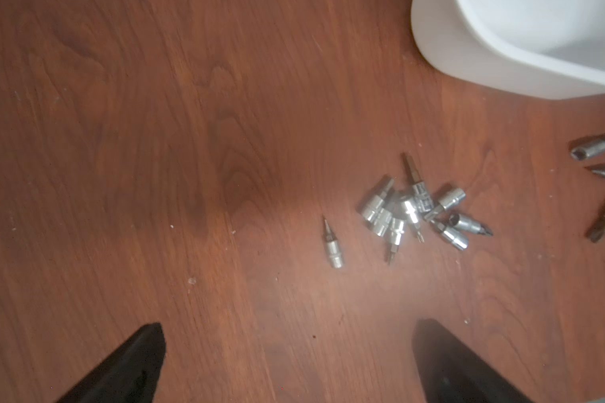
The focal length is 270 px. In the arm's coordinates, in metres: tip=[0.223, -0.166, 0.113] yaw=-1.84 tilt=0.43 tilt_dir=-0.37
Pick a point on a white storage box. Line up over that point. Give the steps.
White storage box: at (548, 16)
Spot straight below the gripper: (287, 243)
Offset right in the picture ≈ 0.193 m
Offset up in the picture ≈ 0.155 m
Picture right, in the arm's axes = (cos(yaw), sin(yaw)) = (cos(-1.84), sin(-1.84)) = (-0.266, -0.964)
Picture up, in the arm's axes = (-sin(yaw), cos(yaw)) = (0.964, -0.266)
Move = offset right × picture right + offset up × picture up = 0.193 × (-0.266, -0.964) + 0.155 × (0.964, -0.266) = (0.098, -0.227) m
Goal = tip + move = (0.223, -0.166) + (0.098, -0.227) = (0.321, -0.393) m
Length of the move = √(0.098² + (-0.227)²) = 0.247 m
Already lined up (within 0.02 m)? 0.247 ≥ 0.02, so no
